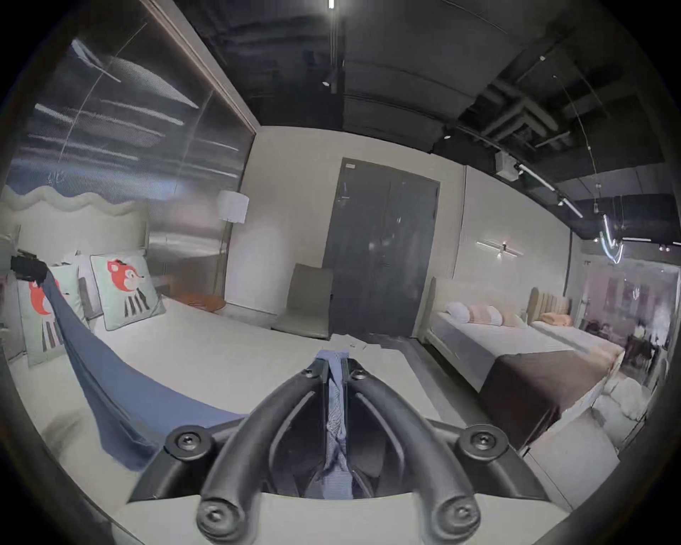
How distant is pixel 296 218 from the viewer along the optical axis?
2.564 meters

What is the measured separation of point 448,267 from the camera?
2693mm

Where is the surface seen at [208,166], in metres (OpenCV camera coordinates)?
(-1.467, -1.188, 1.722)

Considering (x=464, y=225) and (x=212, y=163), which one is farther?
(x=464, y=225)

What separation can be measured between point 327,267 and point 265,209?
1.163 meters

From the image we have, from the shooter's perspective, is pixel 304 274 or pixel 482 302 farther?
pixel 482 302

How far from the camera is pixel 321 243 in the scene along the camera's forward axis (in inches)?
103.02

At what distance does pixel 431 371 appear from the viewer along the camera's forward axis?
6.127 ft

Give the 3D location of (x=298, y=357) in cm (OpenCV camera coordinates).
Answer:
(-19.5, 39.1, 87.4)

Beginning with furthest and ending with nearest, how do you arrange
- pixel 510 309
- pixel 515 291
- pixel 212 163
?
pixel 515 291 → pixel 510 309 → pixel 212 163

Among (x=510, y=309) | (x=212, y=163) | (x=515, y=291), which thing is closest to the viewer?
(x=212, y=163)

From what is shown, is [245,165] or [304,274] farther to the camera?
[245,165]

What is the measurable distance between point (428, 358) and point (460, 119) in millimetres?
3728

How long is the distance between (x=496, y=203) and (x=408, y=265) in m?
1.950

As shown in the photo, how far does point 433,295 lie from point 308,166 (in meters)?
2.451

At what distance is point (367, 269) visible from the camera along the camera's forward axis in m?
2.678

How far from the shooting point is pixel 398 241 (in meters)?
2.647

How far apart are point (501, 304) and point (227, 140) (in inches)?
176.73

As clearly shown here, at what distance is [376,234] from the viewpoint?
2631 mm

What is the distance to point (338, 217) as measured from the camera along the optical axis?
8.497 feet

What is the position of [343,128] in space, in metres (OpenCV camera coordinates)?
(0.048, -2.064, 2.397)

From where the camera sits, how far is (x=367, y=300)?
107.25 inches

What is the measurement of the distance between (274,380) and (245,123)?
305.5 centimetres
